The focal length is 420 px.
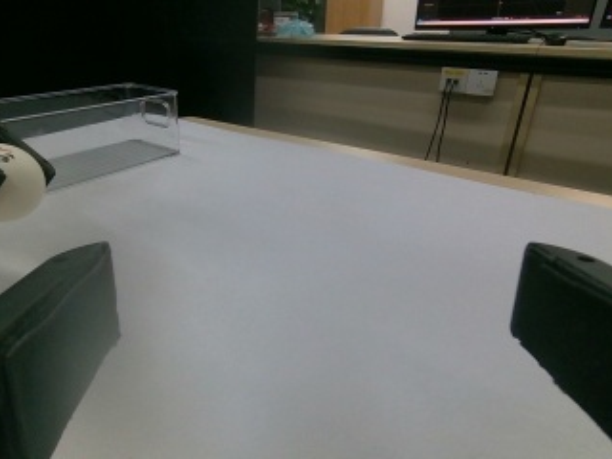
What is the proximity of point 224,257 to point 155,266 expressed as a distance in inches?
1.84

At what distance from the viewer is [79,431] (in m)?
0.163

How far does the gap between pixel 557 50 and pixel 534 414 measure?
142.2 centimetres

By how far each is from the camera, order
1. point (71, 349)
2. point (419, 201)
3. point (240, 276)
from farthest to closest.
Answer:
point (419, 201), point (240, 276), point (71, 349)

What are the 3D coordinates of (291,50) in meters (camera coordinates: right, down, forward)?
(-0.063, -0.767, 1.777)

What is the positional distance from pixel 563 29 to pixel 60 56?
1657 millimetres

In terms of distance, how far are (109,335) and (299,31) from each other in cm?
208.0

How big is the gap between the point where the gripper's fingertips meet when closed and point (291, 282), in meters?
0.153

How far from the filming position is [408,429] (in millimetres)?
173

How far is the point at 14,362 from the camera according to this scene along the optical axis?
4.8cm

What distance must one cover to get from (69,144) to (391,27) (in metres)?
2.064

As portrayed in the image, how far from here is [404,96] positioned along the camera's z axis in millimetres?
1590

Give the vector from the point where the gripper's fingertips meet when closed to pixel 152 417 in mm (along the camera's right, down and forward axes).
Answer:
(-66, 73, 58)

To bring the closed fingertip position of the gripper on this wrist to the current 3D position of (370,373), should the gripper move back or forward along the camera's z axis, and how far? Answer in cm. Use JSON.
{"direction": "forward", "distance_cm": 8.6}

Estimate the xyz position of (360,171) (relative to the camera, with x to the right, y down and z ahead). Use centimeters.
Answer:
(5.7, -6.2, 44.8)

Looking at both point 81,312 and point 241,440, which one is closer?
point 81,312

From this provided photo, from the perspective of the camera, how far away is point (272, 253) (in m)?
0.294

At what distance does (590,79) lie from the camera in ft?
4.284

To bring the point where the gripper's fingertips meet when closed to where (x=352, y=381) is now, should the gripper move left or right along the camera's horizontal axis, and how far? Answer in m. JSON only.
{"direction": "right", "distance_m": 0.021}

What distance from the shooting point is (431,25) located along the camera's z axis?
5.831 ft

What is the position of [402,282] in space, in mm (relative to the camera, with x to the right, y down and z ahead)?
(60, 33, 268)

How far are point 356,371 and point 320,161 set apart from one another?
1.023ft

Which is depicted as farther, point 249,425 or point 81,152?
point 81,152

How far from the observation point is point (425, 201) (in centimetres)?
38.0

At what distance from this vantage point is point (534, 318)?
9.0cm

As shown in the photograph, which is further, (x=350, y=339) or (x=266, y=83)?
(x=266, y=83)

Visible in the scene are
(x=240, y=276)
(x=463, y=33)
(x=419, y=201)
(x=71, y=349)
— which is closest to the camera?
(x=71, y=349)
